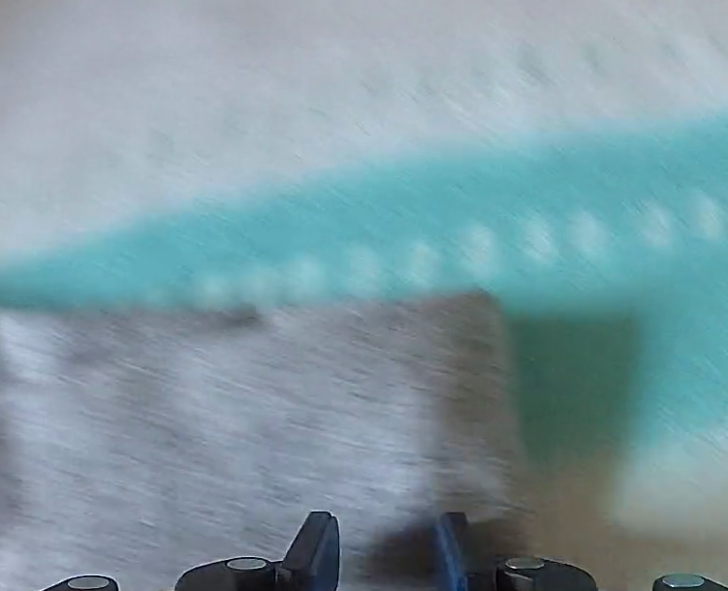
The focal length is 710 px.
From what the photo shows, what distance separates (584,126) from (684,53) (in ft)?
0.21

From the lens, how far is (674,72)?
0.27 m

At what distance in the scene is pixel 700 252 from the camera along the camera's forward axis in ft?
0.73

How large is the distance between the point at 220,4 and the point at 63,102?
0.10m

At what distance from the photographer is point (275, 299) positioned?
252mm

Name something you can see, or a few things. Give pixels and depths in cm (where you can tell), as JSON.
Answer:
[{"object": "bedspread", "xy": [490, 11], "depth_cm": 30.3}, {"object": "pants", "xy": [125, 418]}]

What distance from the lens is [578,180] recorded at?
0.25 m

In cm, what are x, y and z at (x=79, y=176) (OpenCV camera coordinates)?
(-12.9, -5.6, 31.0)

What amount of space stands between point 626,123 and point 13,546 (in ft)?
0.85

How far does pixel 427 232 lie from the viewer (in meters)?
0.25

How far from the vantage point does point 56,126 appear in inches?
13.17

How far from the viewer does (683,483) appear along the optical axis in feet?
0.61

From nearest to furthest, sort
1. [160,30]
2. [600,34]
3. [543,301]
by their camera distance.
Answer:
[543,301] → [600,34] → [160,30]

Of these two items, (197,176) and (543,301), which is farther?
(197,176)

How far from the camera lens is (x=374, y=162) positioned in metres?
0.28

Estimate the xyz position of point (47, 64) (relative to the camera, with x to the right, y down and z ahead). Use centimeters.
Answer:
(-17.8, -13.4, 37.0)

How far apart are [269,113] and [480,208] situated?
0.343ft

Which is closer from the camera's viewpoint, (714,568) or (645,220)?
(714,568)
